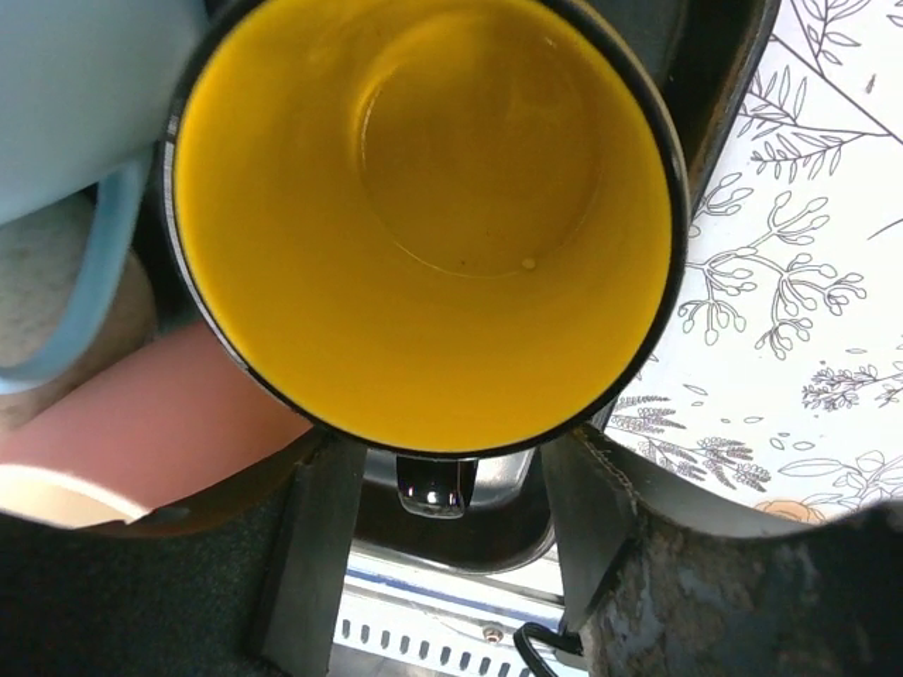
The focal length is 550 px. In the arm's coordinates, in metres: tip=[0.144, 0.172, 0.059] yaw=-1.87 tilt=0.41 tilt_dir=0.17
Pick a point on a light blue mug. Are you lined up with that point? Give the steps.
Light blue mug: at (89, 66)
Where the gripper would land: (484, 326)
Error right in the picture ≈ -0.078 m
Error up in the picture ≈ 0.085 m
Picture right, in the arm's axes = (cos(yaw), sin(yaw)) = (cos(-1.87), sin(-1.87)) = (-0.295, -0.956)
Picture up, in the arm's axes = (-sin(yaw), cos(yaw)) = (0.956, -0.295)
Move = error right × picture right + error up × picture up = -0.078 × (-0.295, -0.956) + 0.085 × (0.956, -0.295) = (0.104, 0.049) m
New position = tip + move = (0.144, 0.172) + (0.104, 0.049) = (0.248, 0.221) m
Length of the move = √(0.104² + 0.049²) = 0.115 m
Lined up (within 0.02 m)? 0.115 ≥ 0.02, so no
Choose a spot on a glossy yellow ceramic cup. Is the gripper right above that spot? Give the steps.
Glossy yellow ceramic cup: at (428, 193)
Where the gripper would land: (484, 326)
Error right in the picture ≈ -0.015 m
Error up in the picture ≈ 0.049 m
Picture right, in the arm's axes = (cos(yaw), sin(yaw)) = (cos(-1.87), sin(-1.87)) = (-0.295, -0.956)
Picture up, in the arm's axes = (-sin(yaw), cos(yaw)) = (0.956, -0.295)
Move = error right × picture right + error up × picture up = -0.015 × (-0.295, -0.956) + 0.049 × (0.956, -0.295) = (0.051, 0.000) m
New position = tip + move = (0.144, 0.172) + (0.051, 0.000) = (0.195, 0.172) m
Length of the move = √(0.051² + 0.000²) = 0.051 m
Lined up (within 0.02 m)? 0.051 ≥ 0.02, so no
